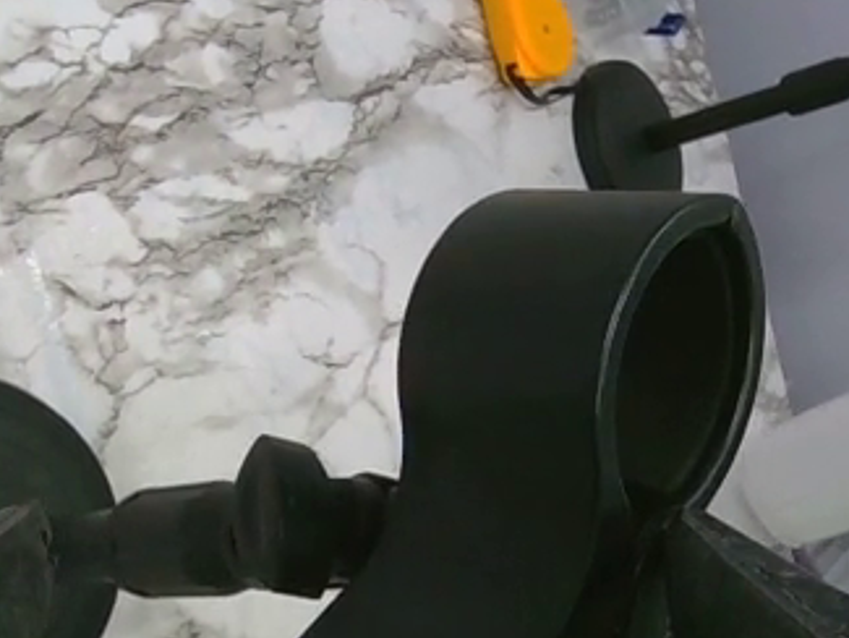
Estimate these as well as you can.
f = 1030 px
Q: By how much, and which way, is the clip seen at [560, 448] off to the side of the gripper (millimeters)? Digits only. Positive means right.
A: 29
